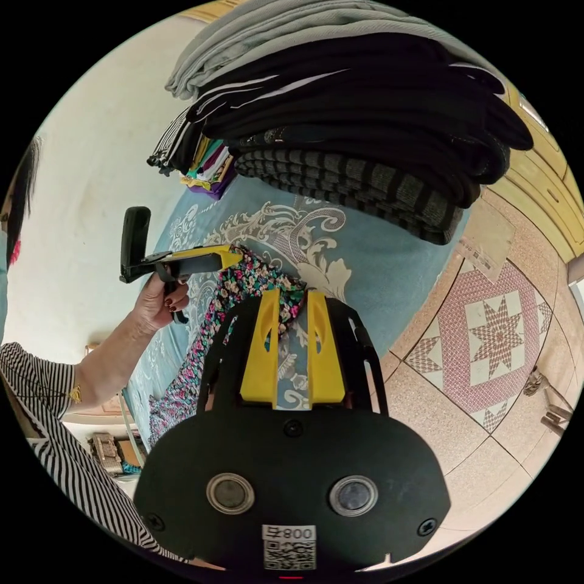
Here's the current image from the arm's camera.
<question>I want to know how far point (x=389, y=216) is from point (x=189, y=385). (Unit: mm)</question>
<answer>428 millimeters</answer>
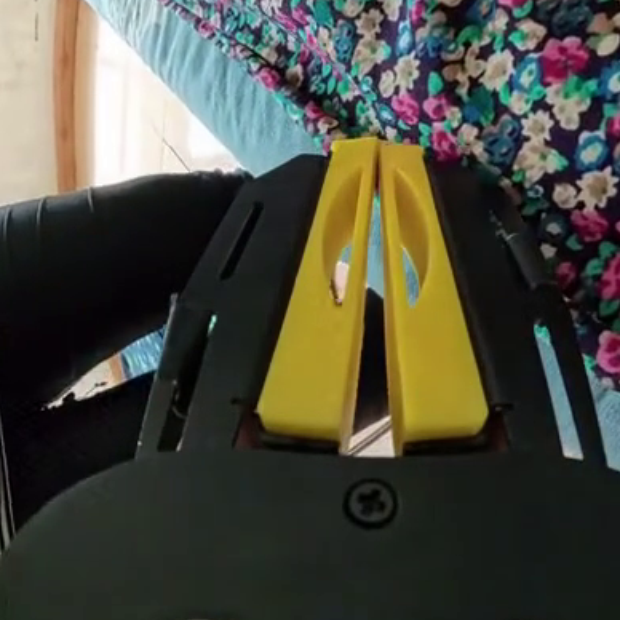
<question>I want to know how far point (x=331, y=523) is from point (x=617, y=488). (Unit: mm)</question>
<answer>36 millimeters</answer>
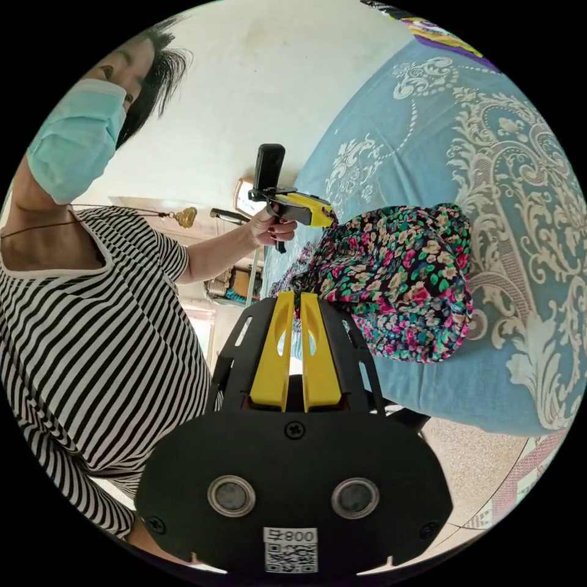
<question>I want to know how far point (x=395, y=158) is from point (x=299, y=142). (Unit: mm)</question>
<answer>656 millimeters</answer>
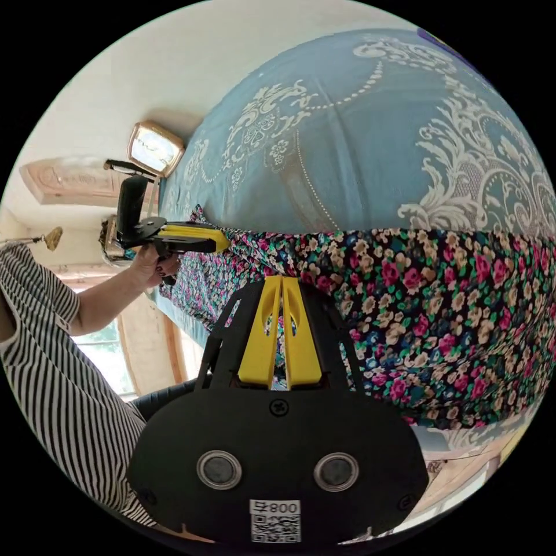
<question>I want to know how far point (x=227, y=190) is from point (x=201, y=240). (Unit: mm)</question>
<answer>157 millimeters</answer>
